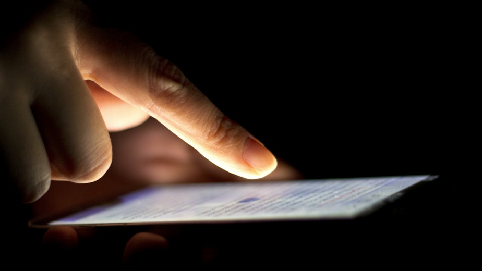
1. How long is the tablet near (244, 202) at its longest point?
Approximately 5.3 inches.
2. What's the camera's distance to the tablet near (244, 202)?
Depth: 8.5 inches.
